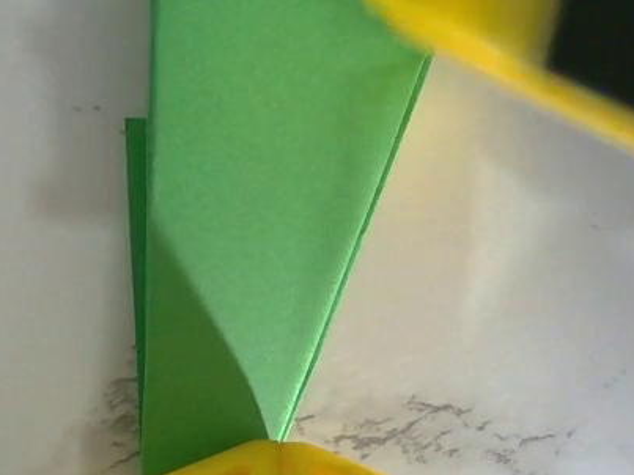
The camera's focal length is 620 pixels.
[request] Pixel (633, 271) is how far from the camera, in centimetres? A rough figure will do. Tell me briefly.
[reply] Measured from the camera, pixel (633, 271) is 14 centimetres away.
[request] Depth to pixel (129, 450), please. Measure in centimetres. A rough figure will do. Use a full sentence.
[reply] From where the picture was taken, pixel (129, 450) is about 8 centimetres away.
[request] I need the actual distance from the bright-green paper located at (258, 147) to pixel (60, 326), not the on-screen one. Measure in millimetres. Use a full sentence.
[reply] The segment joining the bright-green paper located at (258, 147) and pixel (60, 326) has a length of 36 millimetres.
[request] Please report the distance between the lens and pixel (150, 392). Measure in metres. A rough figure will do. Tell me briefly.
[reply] The distance from the camera to pixel (150, 392) is 0.08 metres.
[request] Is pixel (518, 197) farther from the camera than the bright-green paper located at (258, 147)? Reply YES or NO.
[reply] YES
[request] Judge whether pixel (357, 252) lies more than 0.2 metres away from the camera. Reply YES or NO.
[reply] NO
